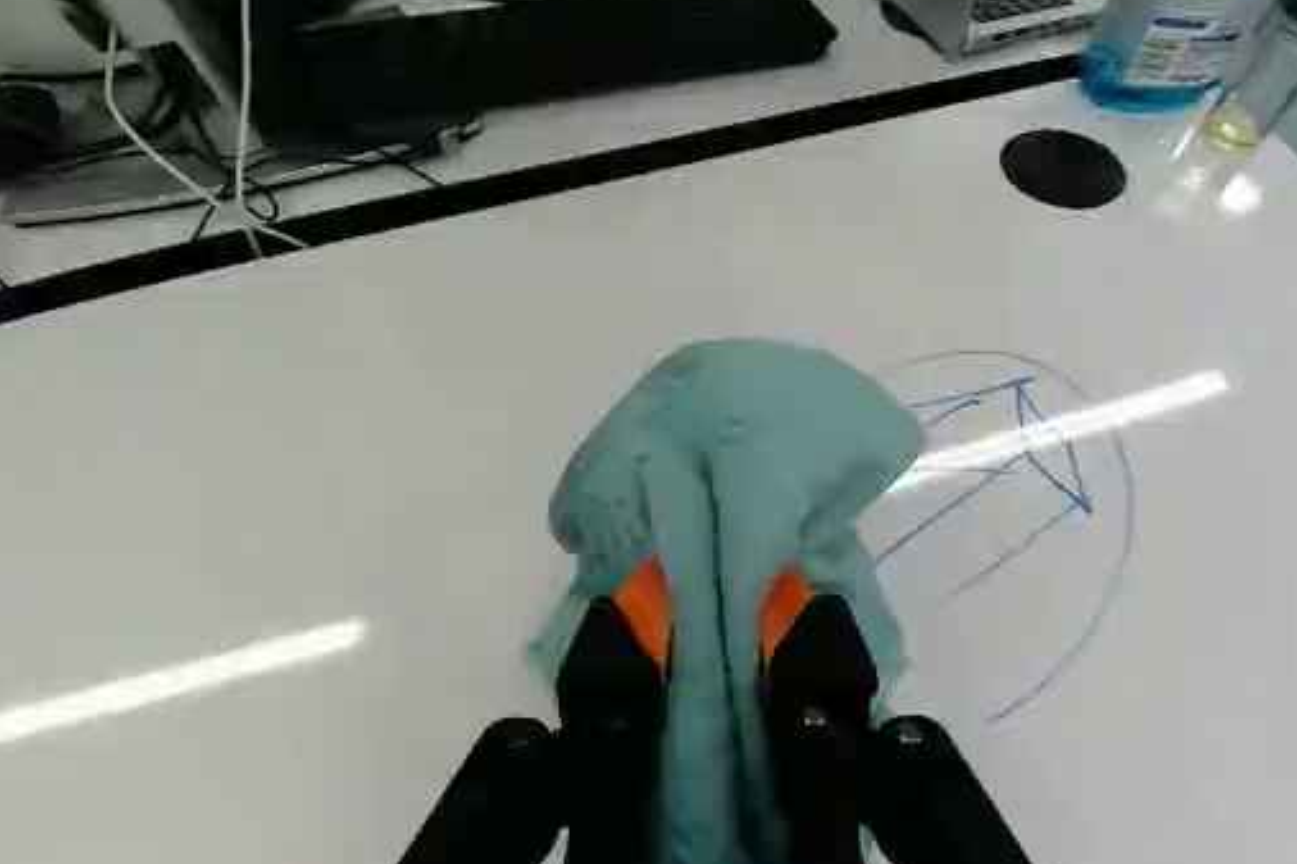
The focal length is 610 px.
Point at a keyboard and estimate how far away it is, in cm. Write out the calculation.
Position in the image: (375, 80)
Opposite edges: (265, 95), (835, 28)
Span in pixels = sqrt((835 - 265)^2 + (95 - 28)^2) = 574 px
Real span ≈ 43.0 cm
Depth = focal length * real span / span in pixels = 610 * 43.0 / 574 = 45.7 cm
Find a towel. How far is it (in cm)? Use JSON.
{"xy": [739, 462], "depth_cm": 14.0}
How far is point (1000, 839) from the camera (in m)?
0.10
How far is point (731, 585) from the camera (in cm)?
12.8
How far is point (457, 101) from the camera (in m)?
0.46
